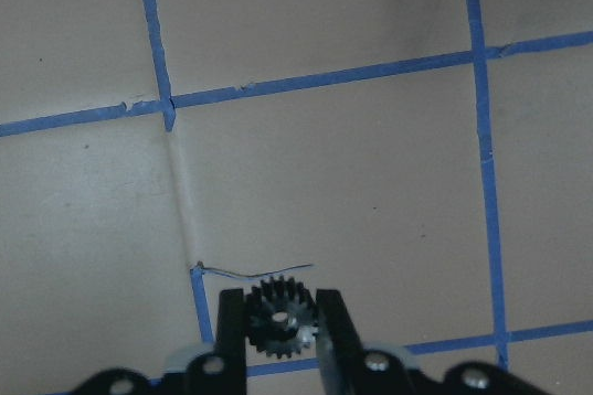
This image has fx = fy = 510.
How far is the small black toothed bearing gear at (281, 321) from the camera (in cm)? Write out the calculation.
True size ≈ 2.2 cm
Endpoints: (281, 277), (281, 356)
Size in the image = 356 - 277 = 79 px
Depth = focal length × true size / size in the image = 510 × 2.2 / 79 = 14.2 cm
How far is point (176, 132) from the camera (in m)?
0.411
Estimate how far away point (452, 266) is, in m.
0.426
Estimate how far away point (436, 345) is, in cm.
43.8
